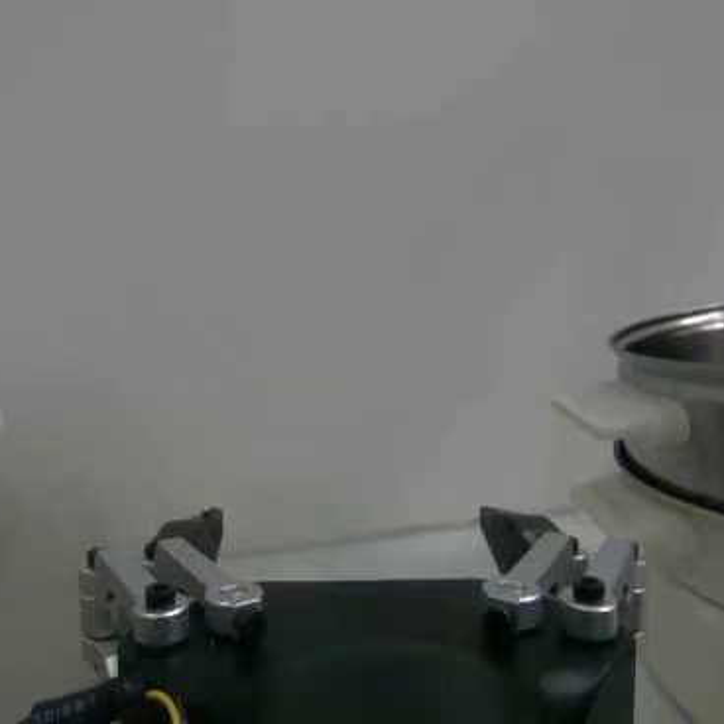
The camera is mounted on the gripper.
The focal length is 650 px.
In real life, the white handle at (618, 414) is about 7.4 cm long.
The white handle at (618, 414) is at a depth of 33.9 cm.
